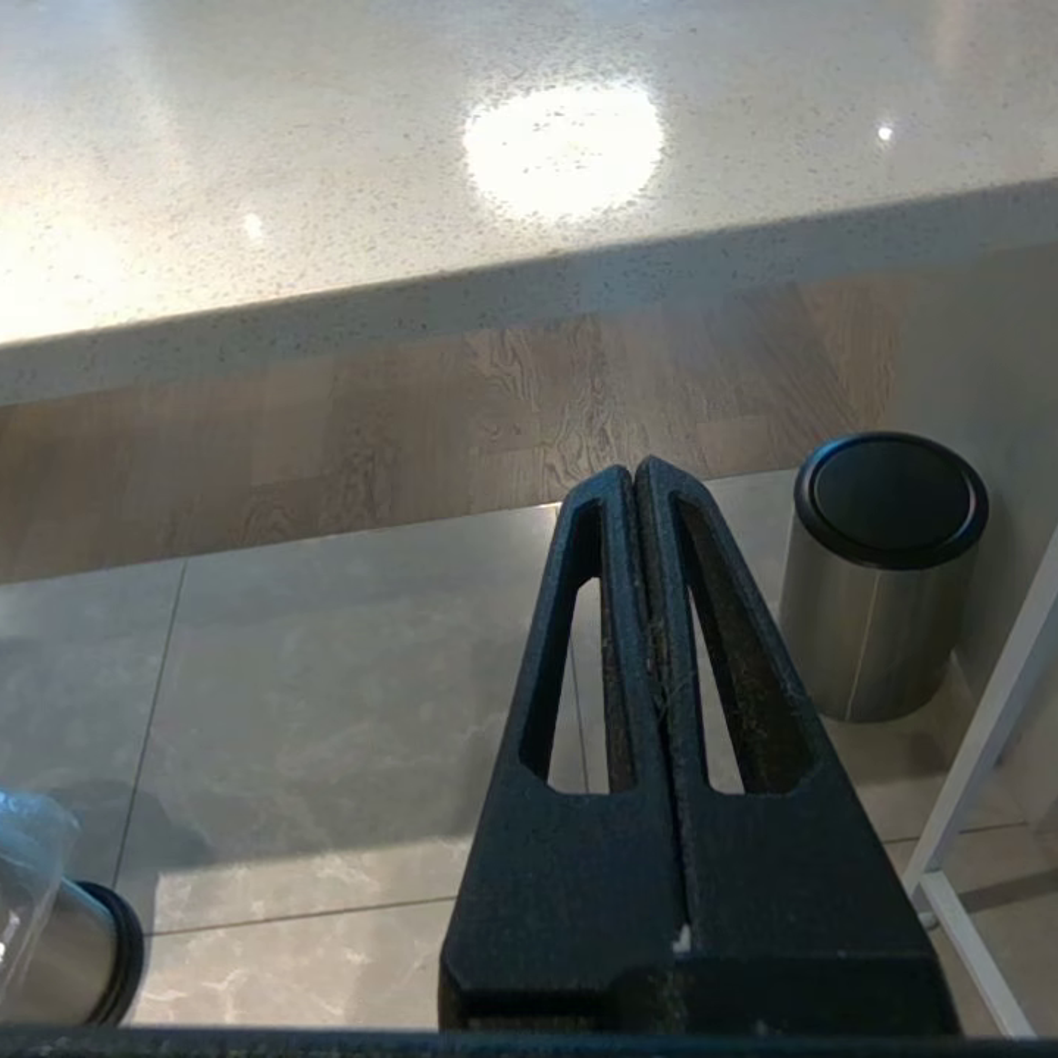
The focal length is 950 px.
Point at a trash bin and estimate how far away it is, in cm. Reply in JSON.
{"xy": [891, 494], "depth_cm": 104.2}
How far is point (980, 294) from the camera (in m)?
1.019
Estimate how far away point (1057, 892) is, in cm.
103.8
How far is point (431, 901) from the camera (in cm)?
110.7
